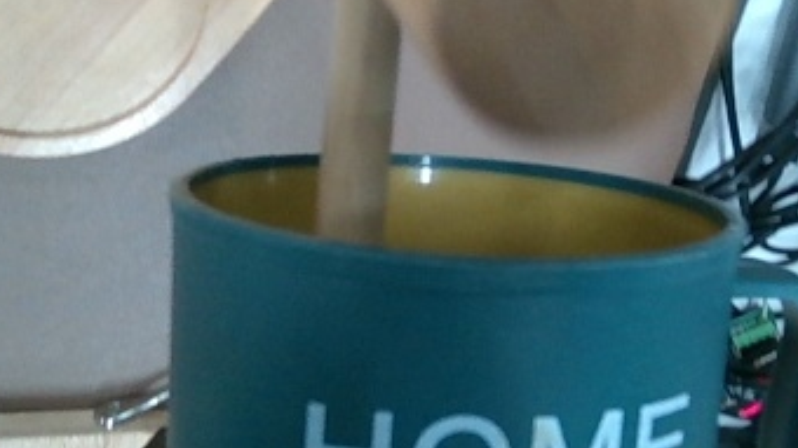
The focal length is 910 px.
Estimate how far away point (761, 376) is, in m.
0.524
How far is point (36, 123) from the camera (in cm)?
33.8
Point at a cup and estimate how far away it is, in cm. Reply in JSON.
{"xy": [440, 442], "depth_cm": 9.5}
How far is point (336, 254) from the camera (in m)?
0.093
